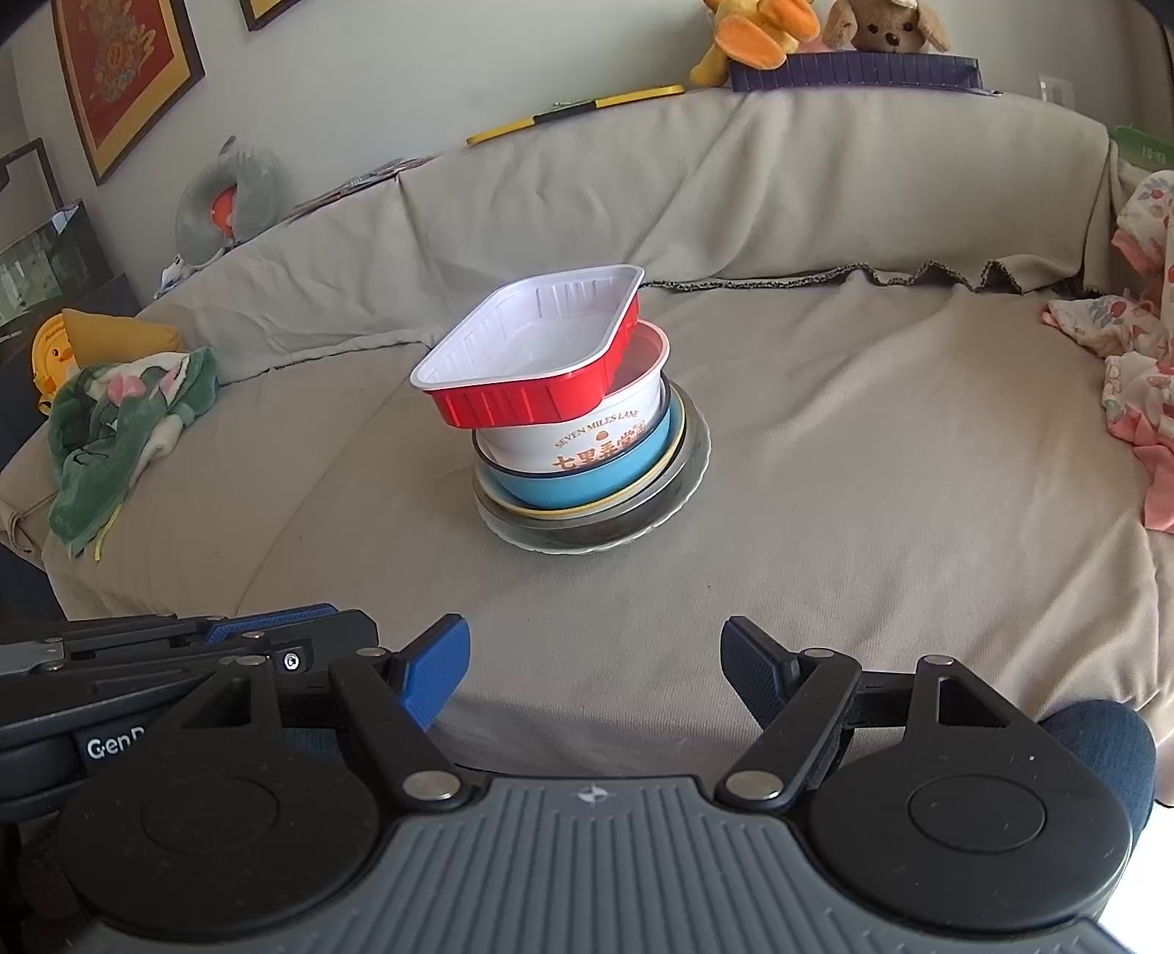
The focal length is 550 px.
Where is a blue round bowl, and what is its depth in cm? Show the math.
Pixel: (577, 488)
Edge pixels: (509, 492), (665, 447)
Apparent size = sqrt((665 - 509)^2 + (492 - 447)^2) = 162 px
Actual size ≈ 10.4 cm
Depth = focal length * actual size / apparent size = 550 * 10.4 / 162 = 35.3 cm
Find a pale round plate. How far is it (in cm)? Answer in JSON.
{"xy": [483, 475], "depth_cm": 37.1}
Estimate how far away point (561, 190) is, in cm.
69.4
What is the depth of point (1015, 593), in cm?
27.8
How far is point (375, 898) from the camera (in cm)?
3.8
